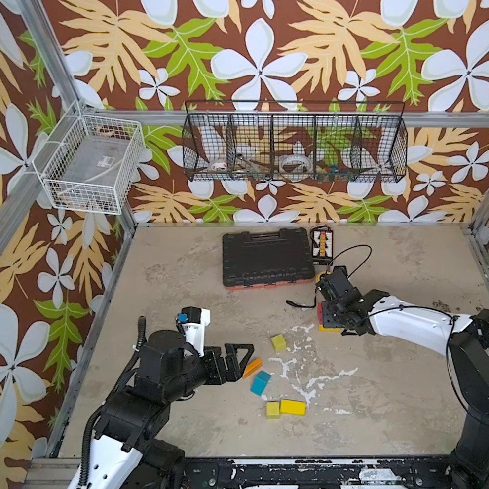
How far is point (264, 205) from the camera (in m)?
1.203
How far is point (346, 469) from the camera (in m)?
0.775
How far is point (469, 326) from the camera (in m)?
0.528
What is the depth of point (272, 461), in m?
0.783
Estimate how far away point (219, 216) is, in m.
1.247
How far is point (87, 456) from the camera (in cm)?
47.5
